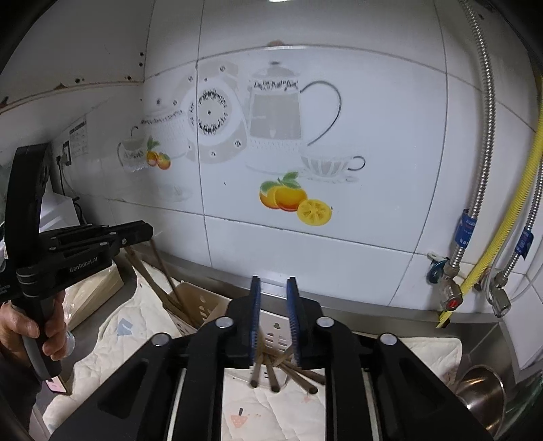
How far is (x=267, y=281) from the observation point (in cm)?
35.4

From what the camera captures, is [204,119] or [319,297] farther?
[319,297]

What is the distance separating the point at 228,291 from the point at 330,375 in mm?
326

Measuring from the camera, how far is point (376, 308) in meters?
0.30

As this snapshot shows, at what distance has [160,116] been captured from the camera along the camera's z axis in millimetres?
269

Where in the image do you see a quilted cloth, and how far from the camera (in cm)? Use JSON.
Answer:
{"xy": [135, 326], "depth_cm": 34.4}

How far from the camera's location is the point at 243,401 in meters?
0.25

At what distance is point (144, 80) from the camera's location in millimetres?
242

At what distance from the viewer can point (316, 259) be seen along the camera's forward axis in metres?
0.30

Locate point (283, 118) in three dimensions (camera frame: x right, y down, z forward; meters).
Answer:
(0.015, -0.134, 0.224)

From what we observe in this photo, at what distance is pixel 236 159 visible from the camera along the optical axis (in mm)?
269

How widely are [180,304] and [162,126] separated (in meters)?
0.29

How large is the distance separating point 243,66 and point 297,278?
0.32m

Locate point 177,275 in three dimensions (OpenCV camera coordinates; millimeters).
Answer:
(-187, 91, 384)

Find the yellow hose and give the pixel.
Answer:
(503,237)

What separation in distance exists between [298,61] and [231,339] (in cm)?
26.8

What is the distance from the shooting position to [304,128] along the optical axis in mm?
223

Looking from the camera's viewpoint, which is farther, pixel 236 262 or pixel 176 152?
pixel 236 262

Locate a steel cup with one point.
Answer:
[482, 389]

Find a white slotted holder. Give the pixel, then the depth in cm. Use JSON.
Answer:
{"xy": [276, 334], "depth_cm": 27.2}

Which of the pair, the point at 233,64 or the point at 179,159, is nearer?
the point at 233,64
